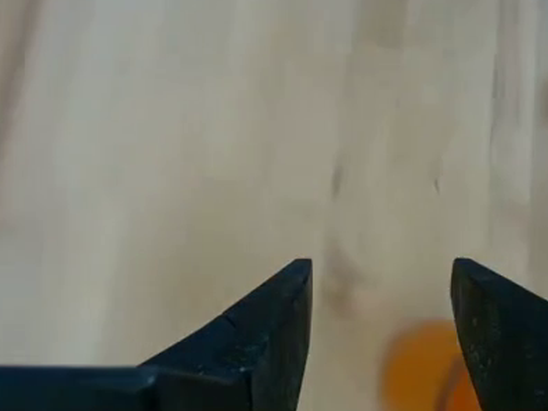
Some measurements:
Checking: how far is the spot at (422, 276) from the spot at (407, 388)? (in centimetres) 9 cm
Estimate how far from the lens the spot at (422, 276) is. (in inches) 14 in
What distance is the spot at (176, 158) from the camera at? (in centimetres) 33 cm
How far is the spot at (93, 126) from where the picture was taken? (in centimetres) 32 cm
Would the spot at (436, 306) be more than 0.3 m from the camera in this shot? Yes
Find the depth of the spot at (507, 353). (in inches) 3 in
